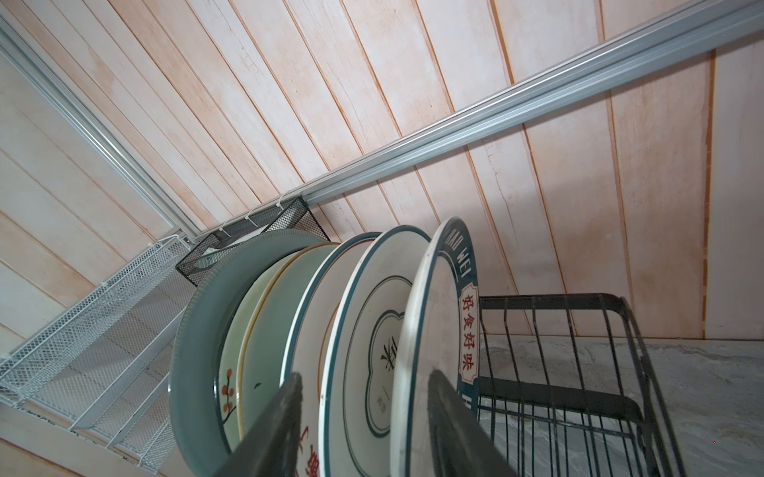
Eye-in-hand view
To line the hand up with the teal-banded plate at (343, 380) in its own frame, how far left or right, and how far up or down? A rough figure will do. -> Left by 8mm and down by 28mm.
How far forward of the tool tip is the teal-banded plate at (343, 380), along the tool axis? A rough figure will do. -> About 23mm.
